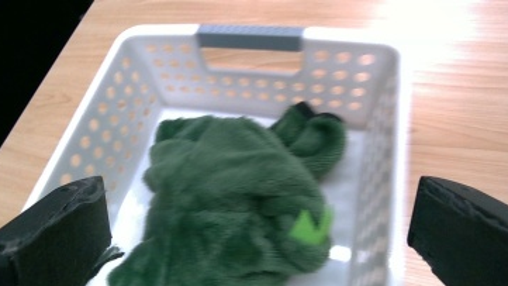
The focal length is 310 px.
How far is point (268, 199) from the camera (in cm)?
18.8
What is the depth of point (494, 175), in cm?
22.0
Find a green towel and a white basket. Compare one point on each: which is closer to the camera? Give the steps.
Green towel: pixel (237, 230), depth ≈ 17.9 cm
White basket: pixel (155, 83), depth ≈ 28.3 cm
Compare the depths: 17.9 < 28.3
Closer to the camera: green towel
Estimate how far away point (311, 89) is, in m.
0.24
